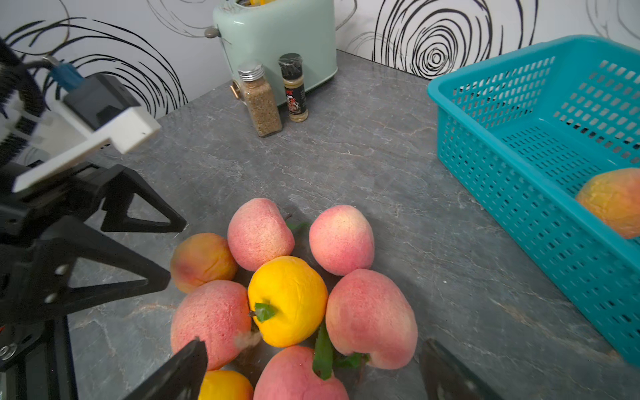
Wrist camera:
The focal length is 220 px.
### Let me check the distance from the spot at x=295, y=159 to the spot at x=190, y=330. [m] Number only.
0.276

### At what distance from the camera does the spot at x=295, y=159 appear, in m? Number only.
0.396

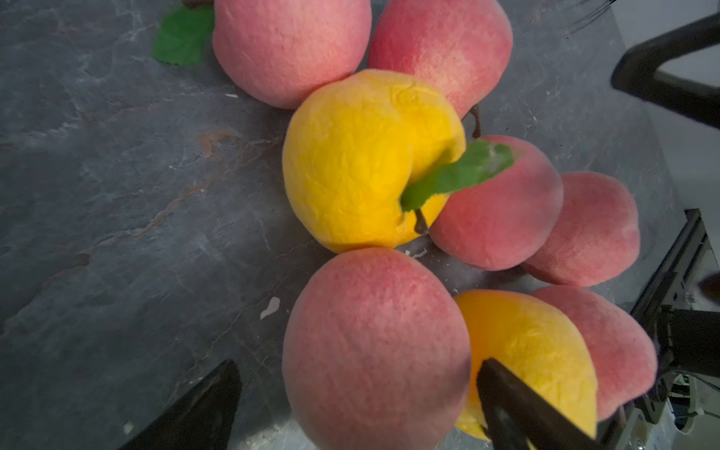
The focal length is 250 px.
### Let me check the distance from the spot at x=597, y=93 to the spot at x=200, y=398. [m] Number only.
0.503

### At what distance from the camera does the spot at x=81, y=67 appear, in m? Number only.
0.108

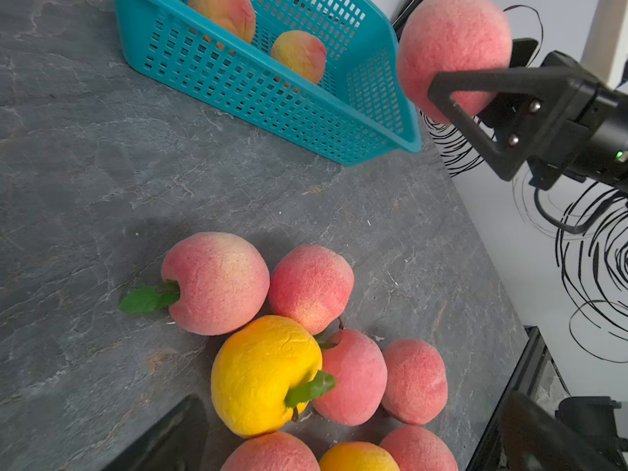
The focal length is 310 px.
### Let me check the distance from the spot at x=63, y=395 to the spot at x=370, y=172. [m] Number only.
0.413

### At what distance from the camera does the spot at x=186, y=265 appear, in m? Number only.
0.225

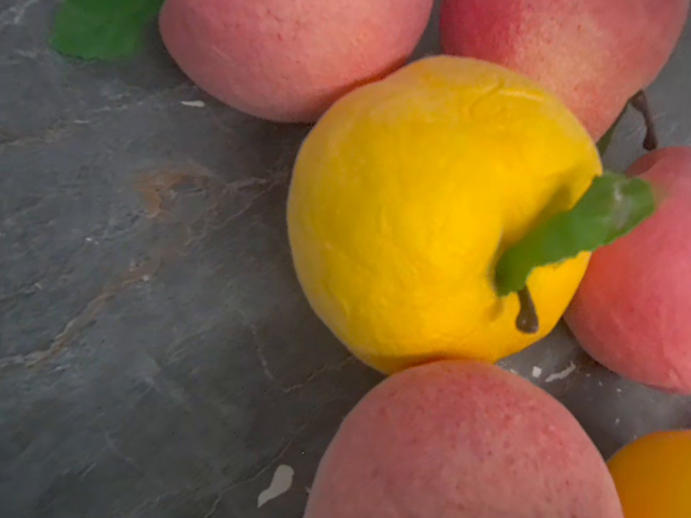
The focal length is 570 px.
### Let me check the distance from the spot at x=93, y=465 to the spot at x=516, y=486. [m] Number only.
0.106

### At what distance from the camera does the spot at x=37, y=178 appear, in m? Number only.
0.172

